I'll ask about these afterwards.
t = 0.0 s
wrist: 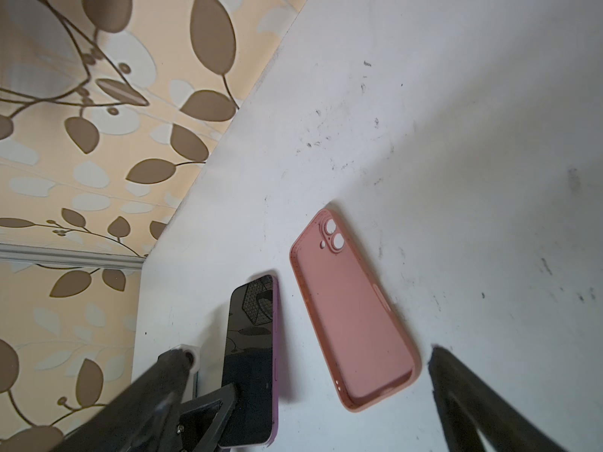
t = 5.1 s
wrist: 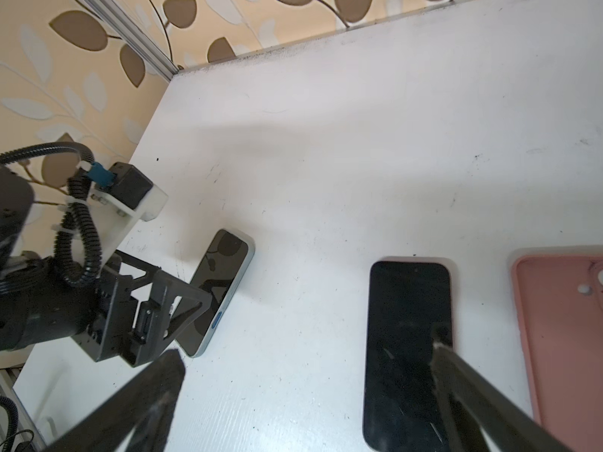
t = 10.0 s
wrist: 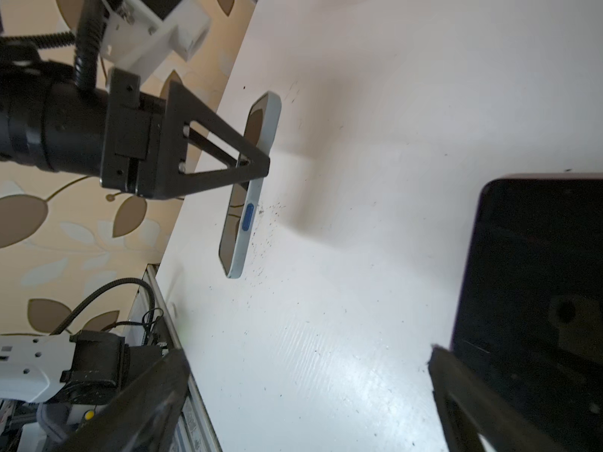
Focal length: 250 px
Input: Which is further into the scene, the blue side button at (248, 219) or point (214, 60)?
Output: That's point (214, 60).
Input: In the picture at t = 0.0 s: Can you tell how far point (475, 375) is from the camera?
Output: Approximately 0.079 m.
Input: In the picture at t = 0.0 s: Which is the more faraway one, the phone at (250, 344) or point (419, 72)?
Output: Farther: the phone at (250, 344)
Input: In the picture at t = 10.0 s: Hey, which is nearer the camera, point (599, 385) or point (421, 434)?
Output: Point (599, 385), I think.
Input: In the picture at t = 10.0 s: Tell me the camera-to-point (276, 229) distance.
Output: 0.332 m from the camera.
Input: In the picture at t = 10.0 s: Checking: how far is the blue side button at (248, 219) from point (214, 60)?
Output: Straight line: 0.611 m.
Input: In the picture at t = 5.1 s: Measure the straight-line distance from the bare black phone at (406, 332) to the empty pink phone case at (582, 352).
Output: I'd say 0.114 m.
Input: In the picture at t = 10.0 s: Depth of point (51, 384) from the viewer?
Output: It's about 0.339 m away.
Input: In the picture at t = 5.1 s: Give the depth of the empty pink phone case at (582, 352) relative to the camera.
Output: The empty pink phone case at (582, 352) sits about 0.176 m away.
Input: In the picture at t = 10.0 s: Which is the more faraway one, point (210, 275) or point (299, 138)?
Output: Probably point (210, 275).
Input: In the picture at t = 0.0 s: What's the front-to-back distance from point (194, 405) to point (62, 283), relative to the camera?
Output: Around 0.489 m, I think.
